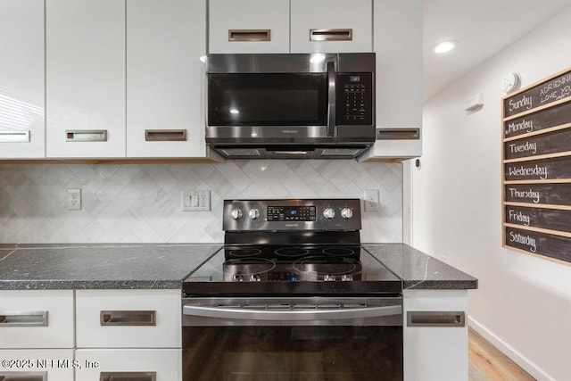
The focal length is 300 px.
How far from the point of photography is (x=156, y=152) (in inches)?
54.5

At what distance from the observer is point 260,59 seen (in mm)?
1309

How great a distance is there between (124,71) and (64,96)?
30 cm

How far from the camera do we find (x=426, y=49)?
7.60ft

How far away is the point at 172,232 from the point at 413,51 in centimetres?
156

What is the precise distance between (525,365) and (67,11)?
3499mm

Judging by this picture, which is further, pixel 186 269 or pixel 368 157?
pixel 368 157

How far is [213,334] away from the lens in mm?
1021

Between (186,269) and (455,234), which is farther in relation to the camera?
(455,234)

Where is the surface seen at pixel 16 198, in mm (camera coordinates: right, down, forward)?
(-1544, 46, 1697)

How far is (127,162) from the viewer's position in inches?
64.9

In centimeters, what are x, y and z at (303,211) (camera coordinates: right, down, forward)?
(10, 11, 159)

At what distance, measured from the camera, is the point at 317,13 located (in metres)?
1.36

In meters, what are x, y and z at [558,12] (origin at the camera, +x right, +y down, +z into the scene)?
(1.71, -1.11, 1.85)

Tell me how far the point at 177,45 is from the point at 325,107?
0.75 metres

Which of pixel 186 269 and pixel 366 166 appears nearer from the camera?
pixel 186 269

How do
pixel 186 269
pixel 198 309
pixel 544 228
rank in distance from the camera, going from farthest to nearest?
pixel 544 228, pixel 186 269, pixel 198 309

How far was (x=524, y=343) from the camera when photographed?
84.1 inches

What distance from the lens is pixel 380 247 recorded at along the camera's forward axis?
5.31 ft

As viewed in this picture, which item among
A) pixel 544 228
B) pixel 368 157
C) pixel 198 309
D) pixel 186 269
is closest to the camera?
pixel 198 309

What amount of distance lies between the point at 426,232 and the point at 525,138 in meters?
1.91

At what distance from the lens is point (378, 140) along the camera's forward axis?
4.50 feet

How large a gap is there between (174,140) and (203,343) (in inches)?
34.5
